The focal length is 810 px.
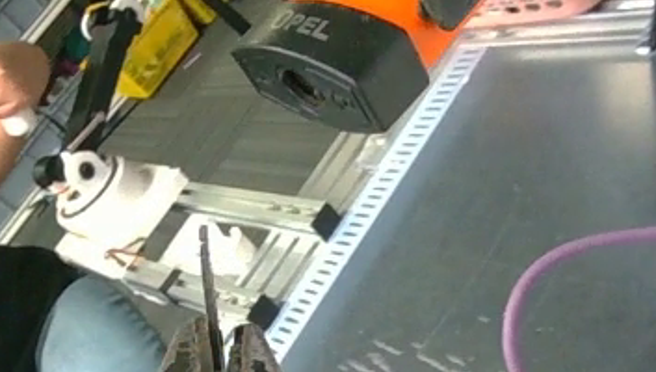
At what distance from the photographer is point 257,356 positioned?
12.0cm

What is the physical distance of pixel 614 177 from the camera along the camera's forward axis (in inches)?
24.74

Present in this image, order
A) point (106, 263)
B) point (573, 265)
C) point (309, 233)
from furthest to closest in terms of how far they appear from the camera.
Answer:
point (106, 263)
point (309, 233)
point (573, 265)

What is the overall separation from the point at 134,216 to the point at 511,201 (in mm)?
454

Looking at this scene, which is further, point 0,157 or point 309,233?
point 0,157

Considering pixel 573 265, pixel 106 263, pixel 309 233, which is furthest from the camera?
pixel 106 263

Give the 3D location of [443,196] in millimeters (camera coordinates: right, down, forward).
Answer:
(97, 10, 717)

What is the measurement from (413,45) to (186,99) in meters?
3.105

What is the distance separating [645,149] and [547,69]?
153 mm

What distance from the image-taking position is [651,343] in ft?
1.697

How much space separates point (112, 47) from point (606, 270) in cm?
52.4

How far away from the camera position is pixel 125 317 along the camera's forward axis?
952 millimetres

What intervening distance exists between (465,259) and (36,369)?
22.72 inches

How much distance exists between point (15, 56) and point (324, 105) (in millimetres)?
715

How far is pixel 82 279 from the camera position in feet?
3.373

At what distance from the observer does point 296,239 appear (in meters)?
0.795

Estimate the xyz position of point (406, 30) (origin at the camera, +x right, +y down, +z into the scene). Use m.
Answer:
(0.015, -0.031, 0.166)

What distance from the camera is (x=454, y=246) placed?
0.668 meters

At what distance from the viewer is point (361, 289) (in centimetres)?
69.5

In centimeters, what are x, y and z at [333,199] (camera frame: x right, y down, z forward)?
(0.3, 1.5, 80.5)

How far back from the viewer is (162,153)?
301.2 centimetres
